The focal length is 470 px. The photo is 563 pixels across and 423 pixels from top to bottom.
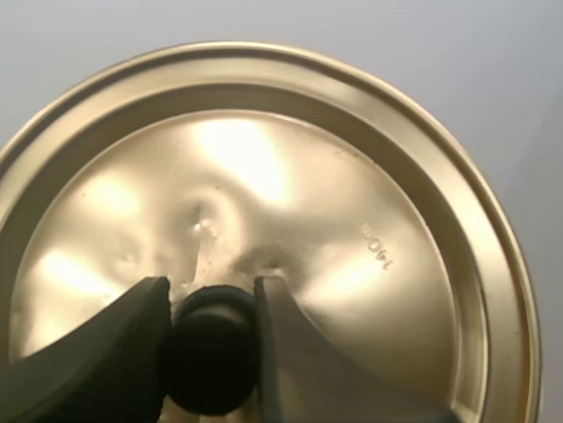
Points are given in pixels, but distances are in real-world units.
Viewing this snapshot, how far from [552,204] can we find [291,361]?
0.589 meters

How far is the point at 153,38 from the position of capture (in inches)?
15.84

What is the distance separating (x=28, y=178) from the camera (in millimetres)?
142

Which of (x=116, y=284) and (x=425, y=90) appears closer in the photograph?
(x=116, y=284)

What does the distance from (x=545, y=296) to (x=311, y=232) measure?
1.836ft

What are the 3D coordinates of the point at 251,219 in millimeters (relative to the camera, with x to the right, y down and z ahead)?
(-9, 2, 146)

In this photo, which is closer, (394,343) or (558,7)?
(394,343)

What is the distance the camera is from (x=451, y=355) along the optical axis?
0.467 ft

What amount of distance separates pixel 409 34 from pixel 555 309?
0.394m

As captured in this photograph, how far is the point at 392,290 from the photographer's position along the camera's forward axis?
0.144 metres

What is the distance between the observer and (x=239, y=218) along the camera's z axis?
0.479 ft

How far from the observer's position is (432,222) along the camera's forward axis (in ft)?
0.471

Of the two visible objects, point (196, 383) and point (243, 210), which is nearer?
point (196, 383)

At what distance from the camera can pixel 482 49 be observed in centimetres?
49.6

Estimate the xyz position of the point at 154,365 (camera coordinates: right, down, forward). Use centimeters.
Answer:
(-2.9, 3.5, 10.9)

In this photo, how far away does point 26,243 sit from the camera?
5.81 inches

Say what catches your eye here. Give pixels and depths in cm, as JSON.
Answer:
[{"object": "gold lid", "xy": [254, 169], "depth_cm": 14.7}]
